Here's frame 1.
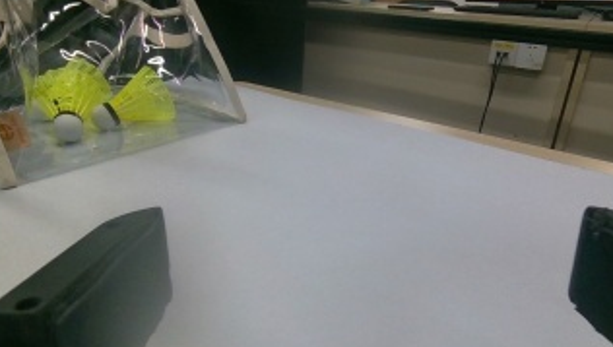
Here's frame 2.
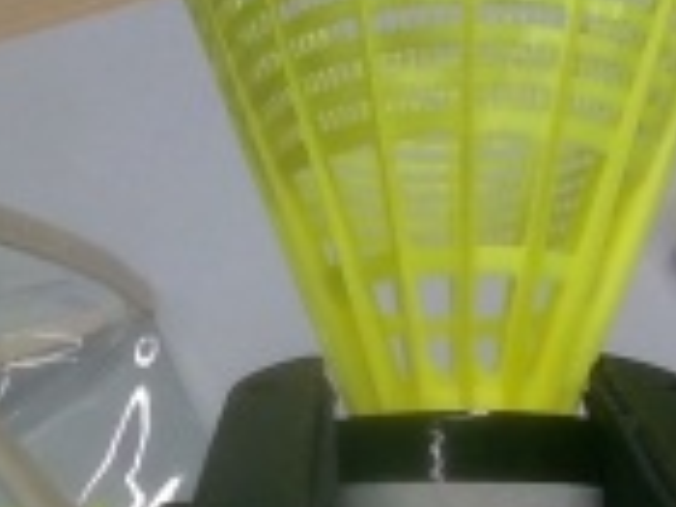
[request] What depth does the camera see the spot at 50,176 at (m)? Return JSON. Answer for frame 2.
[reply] {"answer_m": 0.373}
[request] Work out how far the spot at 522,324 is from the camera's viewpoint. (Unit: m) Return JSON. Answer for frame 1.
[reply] {"answer_m": 0.205}
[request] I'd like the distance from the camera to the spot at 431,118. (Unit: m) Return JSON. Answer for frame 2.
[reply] {"answer_m": 0.074}
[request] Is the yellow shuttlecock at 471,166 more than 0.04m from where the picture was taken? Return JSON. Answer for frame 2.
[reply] {"answer": true}
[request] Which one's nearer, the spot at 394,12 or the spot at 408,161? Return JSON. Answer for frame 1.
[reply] {"answer": "spot at 408,161"}
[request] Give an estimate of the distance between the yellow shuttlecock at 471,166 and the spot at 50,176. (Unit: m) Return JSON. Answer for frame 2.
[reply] {"answer_m": 0.319}
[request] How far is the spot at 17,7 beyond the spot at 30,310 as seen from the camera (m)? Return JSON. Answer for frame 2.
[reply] {"answer_m": 0.088}
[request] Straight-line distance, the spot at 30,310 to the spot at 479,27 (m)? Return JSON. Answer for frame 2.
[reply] {"answer_m": 0.282}
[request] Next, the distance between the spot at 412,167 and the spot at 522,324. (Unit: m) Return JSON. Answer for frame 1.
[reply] {"answer_m": 0.201}
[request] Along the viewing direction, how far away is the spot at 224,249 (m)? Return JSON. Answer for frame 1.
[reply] {"answer_m": 0.270}
